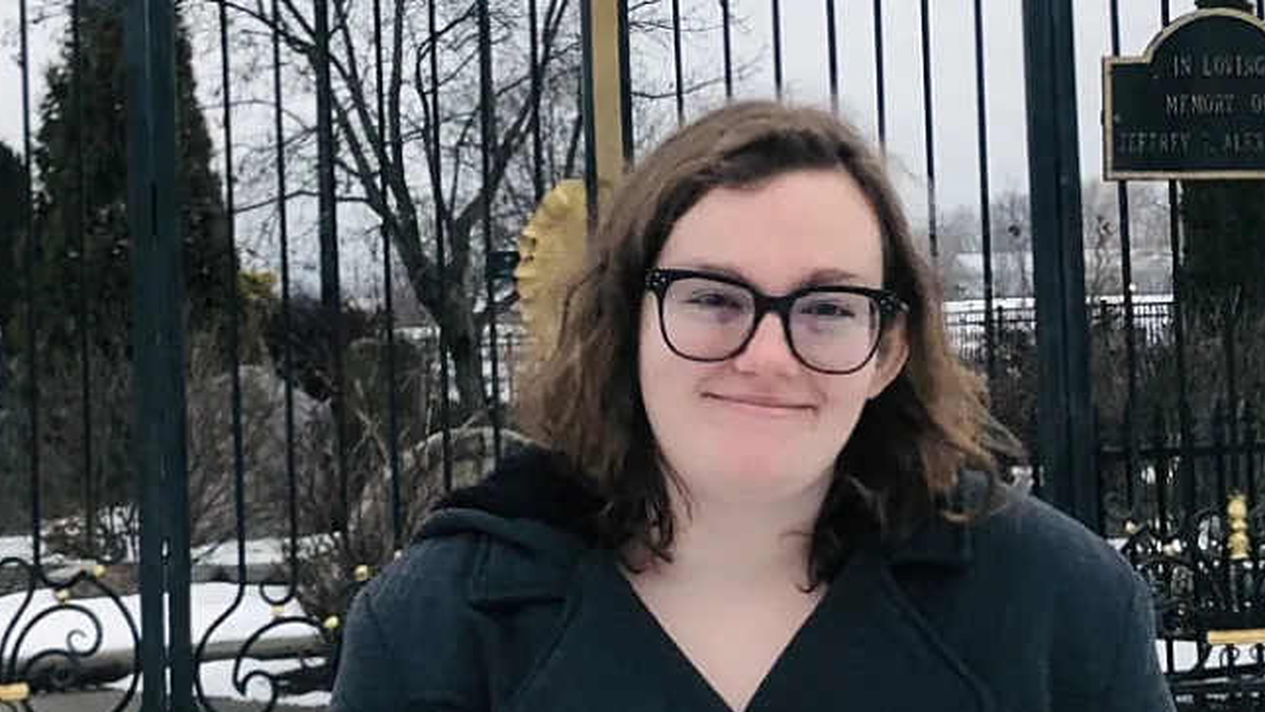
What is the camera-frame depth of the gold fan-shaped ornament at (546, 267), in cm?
347.1
